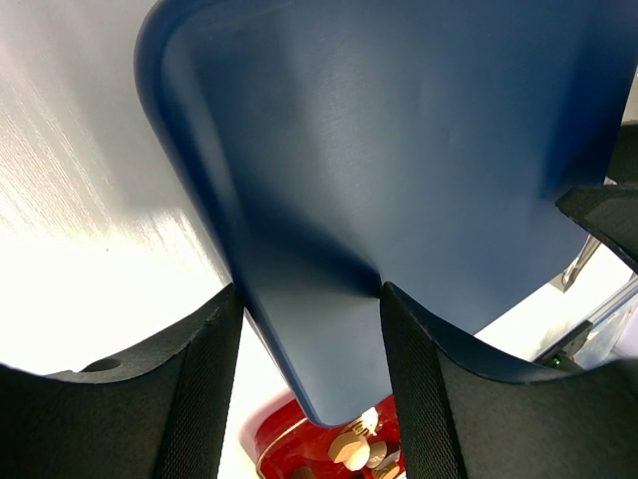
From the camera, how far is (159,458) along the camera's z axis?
0.228 feet

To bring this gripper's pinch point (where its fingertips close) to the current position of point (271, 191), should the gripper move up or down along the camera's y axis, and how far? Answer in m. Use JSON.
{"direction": "up", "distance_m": 0.032}

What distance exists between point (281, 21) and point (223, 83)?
0.019 metres

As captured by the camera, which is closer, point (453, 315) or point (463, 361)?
point (463, 361)

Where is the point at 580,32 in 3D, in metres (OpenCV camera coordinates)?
(0.091, -0.073, 0.136)

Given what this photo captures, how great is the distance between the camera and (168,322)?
19.0cm

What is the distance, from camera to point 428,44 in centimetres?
10.7

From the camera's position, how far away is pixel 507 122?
13.9 centimetres

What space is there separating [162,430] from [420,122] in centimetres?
10.5

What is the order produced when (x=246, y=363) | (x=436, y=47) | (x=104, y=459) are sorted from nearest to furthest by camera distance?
(x=104, y=459), (x=436, y=47), (x=246, y=363)

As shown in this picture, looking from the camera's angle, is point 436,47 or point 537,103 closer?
point 436,47

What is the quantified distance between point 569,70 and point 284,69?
0.373 feet

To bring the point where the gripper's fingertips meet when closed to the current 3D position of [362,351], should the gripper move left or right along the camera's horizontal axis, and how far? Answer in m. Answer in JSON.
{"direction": "right", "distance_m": 0.021}

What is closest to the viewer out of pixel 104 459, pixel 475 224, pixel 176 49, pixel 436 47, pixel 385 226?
pixel 104 459

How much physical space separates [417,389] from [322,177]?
0.202ft

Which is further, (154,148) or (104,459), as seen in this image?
(154,148)

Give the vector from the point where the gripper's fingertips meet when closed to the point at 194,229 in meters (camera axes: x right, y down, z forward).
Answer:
(-0.052, -0.024, 0.023)

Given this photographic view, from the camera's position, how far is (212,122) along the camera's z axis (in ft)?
0.301

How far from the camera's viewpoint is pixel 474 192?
0.490 ft

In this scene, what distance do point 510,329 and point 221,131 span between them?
0.451 m

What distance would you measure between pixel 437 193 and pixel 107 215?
0.124 metres

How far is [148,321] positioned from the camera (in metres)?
0.183

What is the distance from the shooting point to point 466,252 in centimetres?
16.6

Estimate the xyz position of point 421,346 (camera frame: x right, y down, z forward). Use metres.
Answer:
(0.023, 0.024, 0.090)

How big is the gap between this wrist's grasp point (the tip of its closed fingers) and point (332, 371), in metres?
0.037

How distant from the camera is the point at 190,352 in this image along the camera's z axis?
83 mm

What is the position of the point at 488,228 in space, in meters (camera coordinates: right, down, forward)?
(0.072, -0.006, 0.165)
